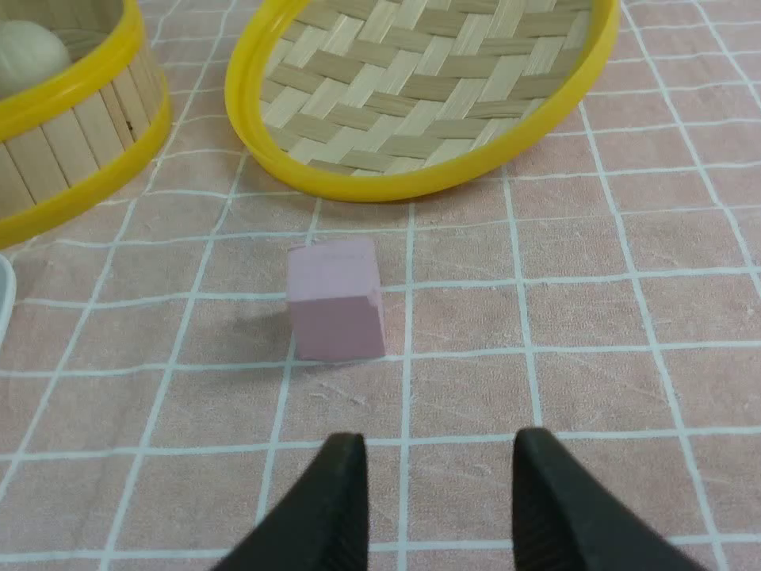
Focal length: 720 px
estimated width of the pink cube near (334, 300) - 3.5cm
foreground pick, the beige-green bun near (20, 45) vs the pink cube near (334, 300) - The pink cube
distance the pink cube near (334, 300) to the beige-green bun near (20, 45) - 26.2cm
